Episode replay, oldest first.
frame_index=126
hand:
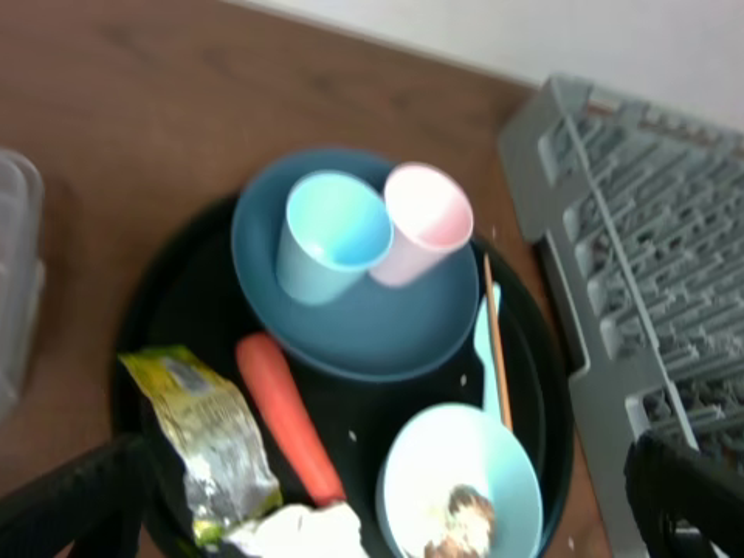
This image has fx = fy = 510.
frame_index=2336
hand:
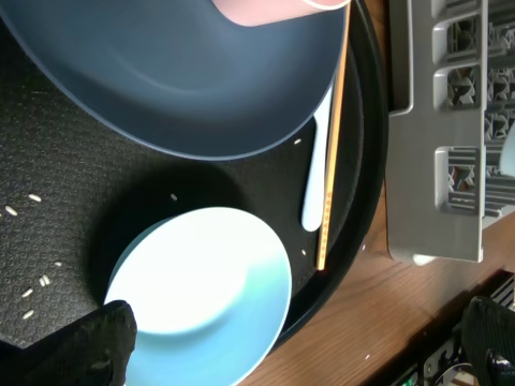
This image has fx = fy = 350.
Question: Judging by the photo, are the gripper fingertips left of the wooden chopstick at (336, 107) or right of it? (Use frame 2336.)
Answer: Left.

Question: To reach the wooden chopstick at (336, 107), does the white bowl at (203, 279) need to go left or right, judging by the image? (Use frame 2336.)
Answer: Right.

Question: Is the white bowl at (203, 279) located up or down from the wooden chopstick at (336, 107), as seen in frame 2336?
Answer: Down.

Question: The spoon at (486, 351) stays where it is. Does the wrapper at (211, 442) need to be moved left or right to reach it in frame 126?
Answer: Right.

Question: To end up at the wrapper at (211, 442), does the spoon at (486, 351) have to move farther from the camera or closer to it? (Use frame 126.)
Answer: Closer.

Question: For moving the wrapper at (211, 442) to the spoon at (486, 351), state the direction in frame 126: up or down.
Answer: Up.

